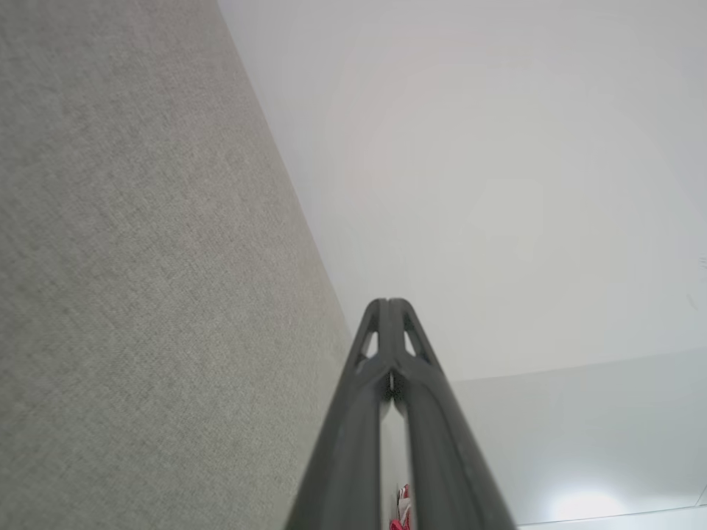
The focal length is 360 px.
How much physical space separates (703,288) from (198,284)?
0.740 meters

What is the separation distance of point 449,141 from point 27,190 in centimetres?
46.2

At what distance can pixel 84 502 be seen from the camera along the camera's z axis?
15.3 cm

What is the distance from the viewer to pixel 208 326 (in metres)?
0.231

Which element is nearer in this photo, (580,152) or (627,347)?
(580,152)

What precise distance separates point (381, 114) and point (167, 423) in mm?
441

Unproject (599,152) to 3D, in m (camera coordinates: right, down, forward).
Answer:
(0.330, -0.152, 0.449)

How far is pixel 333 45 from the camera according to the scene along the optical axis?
0.463 m

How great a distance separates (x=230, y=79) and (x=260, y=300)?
194 millimetres

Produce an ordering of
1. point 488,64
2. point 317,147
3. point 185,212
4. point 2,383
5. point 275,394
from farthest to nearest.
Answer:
1. point 317,147
2. point 488,64
3. point 275,394
4. point 185,212
5. point 2,383

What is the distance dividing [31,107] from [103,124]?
1.34 inches

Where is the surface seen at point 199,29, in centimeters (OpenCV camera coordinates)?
(-12.3, -18.8, 28.9)

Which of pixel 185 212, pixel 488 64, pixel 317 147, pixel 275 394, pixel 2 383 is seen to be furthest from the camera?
pixel 317 147

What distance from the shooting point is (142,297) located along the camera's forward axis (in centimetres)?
19.1

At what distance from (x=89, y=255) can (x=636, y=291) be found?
0.714m

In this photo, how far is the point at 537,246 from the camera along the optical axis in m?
0.562

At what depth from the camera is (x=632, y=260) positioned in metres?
0.531

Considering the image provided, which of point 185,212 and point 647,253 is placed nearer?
point 185,212

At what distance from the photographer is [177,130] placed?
0.774 feet

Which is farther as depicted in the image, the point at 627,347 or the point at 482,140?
the point at 627,347

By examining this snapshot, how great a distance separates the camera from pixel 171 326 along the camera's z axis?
20.6 cm

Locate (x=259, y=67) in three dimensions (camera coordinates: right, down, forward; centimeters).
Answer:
(-12.8, -26.9, 49.4)

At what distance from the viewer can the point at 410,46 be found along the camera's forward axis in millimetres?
443
